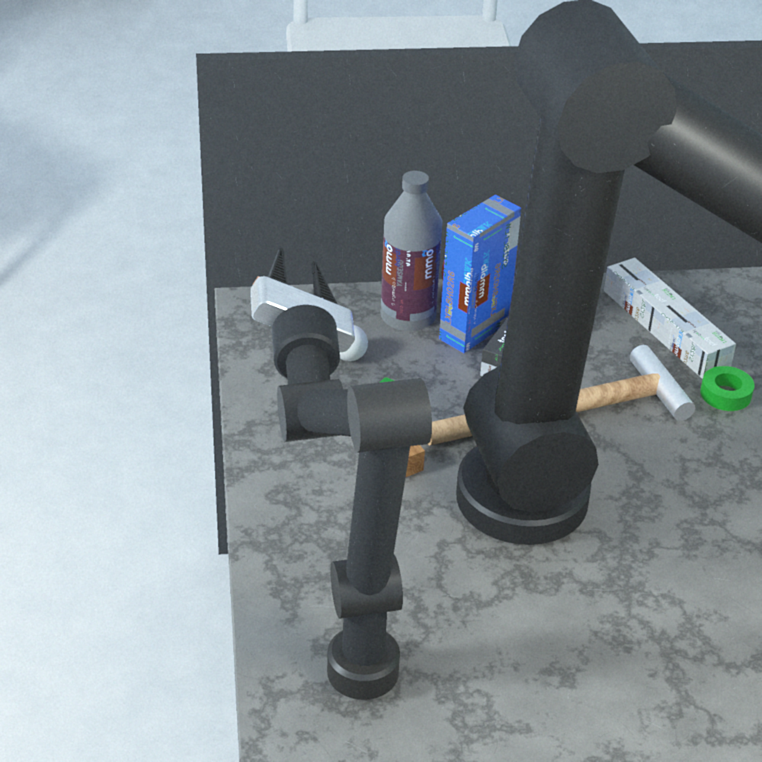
the roll of tape at x=726, y=396 width estimate (m) = 0.06
the bottle at x=411, y=257_width (m) = 0.07
distance the bottle at x=411, y=257 to the box at x=668, y=317 (m) = 0.32
